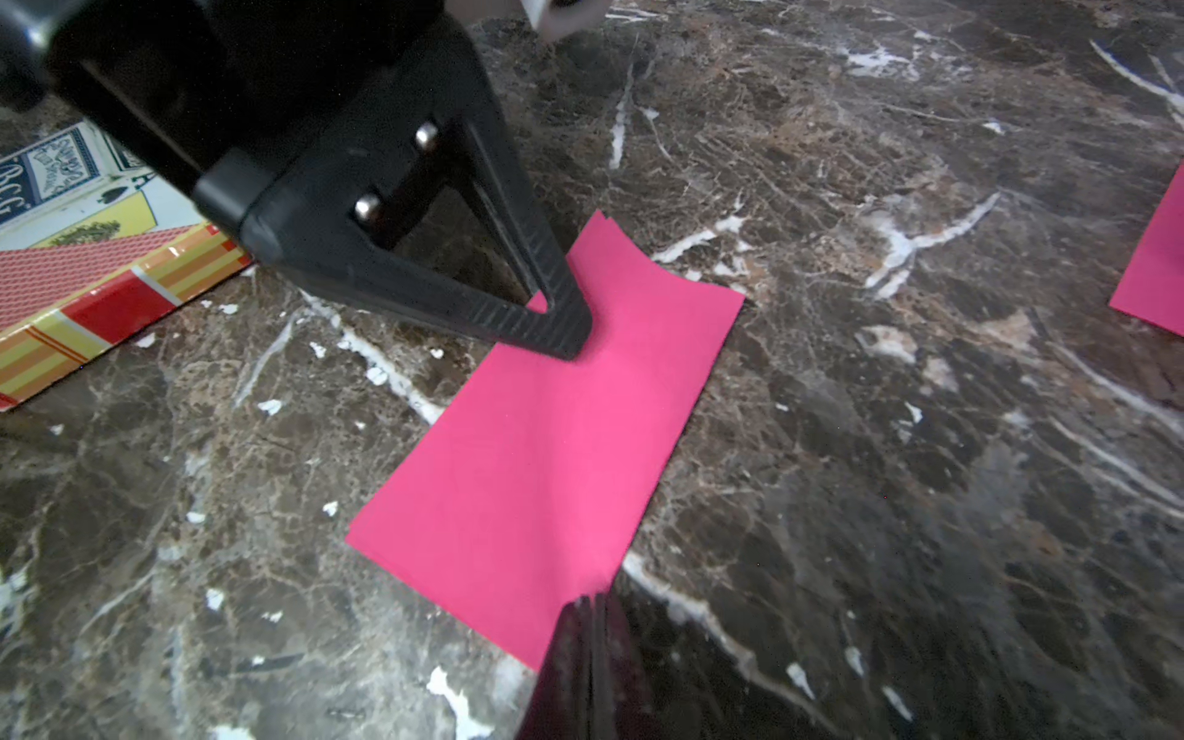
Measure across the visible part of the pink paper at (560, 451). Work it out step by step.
Actual size ≈ 12.1 cm
Edge pixels: (440, 605), (694, 282)
Size in the image = √((694 - 440)² + (605 - 282)²) = 411 px
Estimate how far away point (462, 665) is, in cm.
9.9
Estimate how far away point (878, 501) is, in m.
0.108
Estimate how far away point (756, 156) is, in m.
0.177
